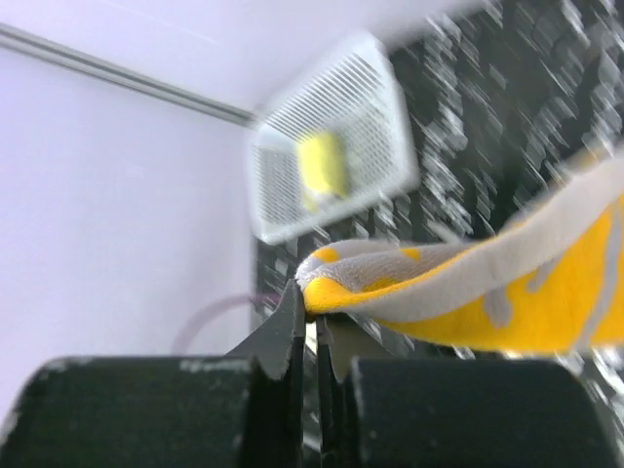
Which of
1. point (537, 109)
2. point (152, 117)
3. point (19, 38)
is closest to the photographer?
point (537, 109)

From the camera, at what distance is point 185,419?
0.031 meters

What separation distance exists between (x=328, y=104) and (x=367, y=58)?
0.380 feet

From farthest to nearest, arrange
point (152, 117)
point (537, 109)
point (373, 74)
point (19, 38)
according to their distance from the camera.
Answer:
point (152, 117)
point (19, 38)
point (373, 74)
point (537, 109)

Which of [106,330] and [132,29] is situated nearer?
[132,29]

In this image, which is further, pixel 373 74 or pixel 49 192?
pixel 49 192

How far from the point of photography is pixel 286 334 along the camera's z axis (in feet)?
0.295

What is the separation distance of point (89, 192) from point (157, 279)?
0.730 ft

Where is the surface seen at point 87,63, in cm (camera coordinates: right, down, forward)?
(-44.5, -33.9, 73.4)

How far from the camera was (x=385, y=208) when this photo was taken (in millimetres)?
680

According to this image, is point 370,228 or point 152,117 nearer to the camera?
point 370,228

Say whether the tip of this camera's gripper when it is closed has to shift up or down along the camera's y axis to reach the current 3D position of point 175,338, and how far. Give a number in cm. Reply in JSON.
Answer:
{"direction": "down", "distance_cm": 20.6}

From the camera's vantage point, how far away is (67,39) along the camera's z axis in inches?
26.91

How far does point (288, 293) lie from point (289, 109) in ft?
2.190

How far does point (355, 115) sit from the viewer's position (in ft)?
2.382

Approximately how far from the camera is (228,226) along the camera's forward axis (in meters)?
0.950

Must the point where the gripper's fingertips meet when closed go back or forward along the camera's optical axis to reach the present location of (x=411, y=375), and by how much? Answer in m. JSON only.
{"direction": "back", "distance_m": 0.116}

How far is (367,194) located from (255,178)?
255 mm

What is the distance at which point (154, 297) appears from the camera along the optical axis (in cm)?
82.4

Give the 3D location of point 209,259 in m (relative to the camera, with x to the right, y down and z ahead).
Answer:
(-0.255, 0.052, 0.912)

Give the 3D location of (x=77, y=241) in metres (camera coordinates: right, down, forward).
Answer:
(-0.459, 0.006, 0.729)

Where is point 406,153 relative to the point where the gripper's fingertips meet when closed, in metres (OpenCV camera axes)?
(0.131, -0.141, 0.397)

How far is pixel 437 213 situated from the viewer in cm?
60.3

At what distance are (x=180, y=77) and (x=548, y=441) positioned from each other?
0.919 m

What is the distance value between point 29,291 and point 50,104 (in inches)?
13.60

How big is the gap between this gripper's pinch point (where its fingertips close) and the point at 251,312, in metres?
0.835

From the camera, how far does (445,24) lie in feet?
2.048
